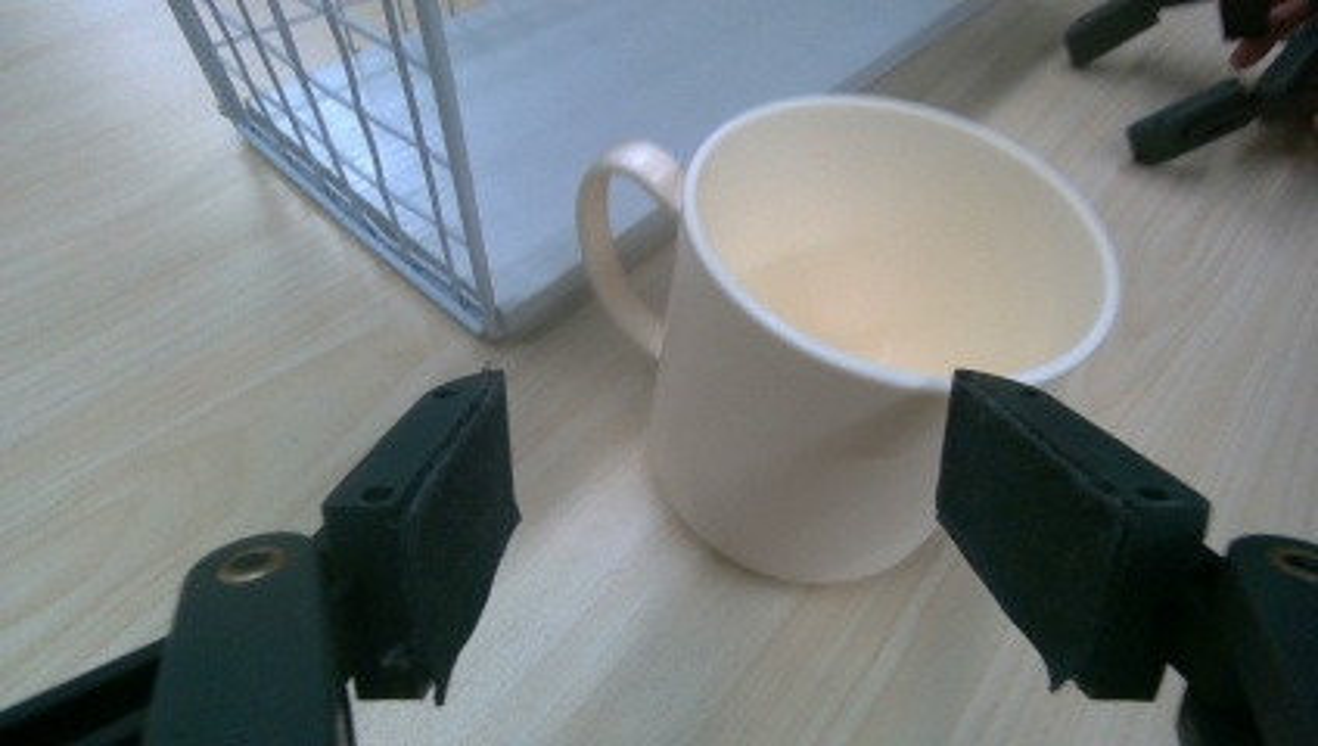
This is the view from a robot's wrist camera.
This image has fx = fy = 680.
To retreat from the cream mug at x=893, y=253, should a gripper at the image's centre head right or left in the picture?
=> left
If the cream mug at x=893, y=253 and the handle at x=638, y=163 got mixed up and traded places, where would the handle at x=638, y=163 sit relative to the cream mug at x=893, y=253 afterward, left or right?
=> right
